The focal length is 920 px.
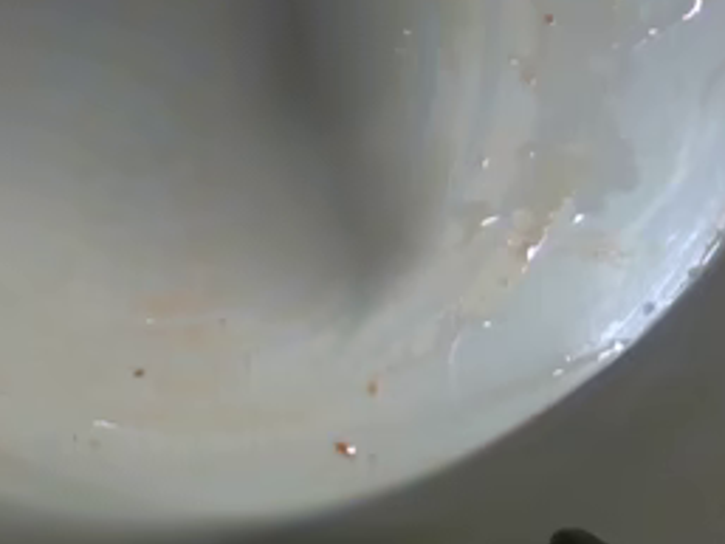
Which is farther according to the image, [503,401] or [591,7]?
[503,401]

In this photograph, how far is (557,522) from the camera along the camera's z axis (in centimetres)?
12.6

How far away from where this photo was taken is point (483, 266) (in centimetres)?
12.5

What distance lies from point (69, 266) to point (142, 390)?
21 millimetres

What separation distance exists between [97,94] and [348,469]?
63 mm

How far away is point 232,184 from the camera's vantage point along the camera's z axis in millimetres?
119

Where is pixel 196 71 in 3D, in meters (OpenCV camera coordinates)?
(-0.021, -0.025, 0.111)

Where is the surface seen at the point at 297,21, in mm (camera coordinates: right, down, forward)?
(-8, -30, 108)

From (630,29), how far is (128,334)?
2.96 inches

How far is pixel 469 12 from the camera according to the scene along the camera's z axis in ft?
0.35

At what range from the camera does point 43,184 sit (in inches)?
4.71

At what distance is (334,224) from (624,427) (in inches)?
1.81

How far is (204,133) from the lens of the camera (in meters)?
0.12

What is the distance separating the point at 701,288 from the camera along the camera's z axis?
0.409ft

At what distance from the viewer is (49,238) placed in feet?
0.40

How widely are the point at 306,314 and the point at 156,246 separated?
0.89 inches

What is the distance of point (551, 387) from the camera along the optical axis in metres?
0.13

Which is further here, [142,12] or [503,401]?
[503,401]

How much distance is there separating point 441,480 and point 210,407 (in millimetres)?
34

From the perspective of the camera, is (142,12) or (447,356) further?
(447,356)

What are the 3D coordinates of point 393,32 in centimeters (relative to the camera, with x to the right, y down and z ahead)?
(0.3, -2.8, 10.8)
